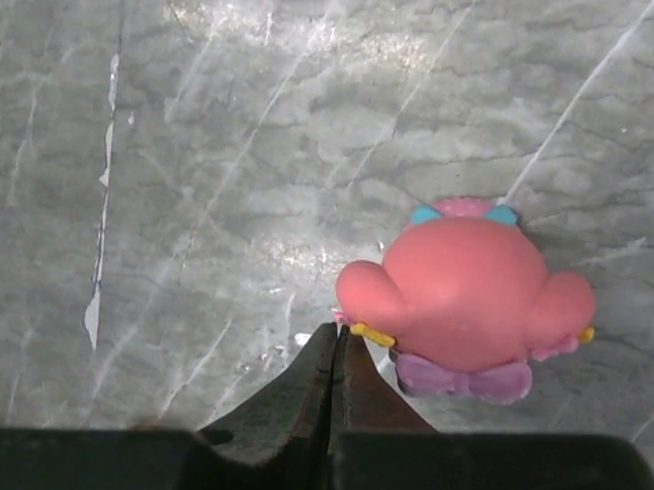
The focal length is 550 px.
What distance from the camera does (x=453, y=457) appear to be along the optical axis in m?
0.032

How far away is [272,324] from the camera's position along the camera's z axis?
0.190 meters

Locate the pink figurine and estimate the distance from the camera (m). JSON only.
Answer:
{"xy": [465, 294], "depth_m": 0.114}

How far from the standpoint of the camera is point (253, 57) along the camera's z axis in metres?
0.176

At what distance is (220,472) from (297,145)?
144mm

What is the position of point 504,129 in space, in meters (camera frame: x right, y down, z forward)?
(0.051, -0.033, 0.156)

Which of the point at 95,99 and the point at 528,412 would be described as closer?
the point at 528,412

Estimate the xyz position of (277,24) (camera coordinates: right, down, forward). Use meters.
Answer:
(-0.015, -0.068, 0.171)

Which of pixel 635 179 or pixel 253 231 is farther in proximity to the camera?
pixel 253 231

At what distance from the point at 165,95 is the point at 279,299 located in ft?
0.257

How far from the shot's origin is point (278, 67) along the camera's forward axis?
0.569ft

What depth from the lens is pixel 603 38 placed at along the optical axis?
0.472ft

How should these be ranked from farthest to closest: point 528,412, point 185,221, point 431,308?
point 185,221, point 528,412, point 431,308

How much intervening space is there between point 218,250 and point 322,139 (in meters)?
0.054

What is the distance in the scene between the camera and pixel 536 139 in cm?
15.3

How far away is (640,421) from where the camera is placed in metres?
0.157

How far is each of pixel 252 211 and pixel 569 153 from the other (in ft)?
0.330

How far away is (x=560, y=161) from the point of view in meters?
0.152
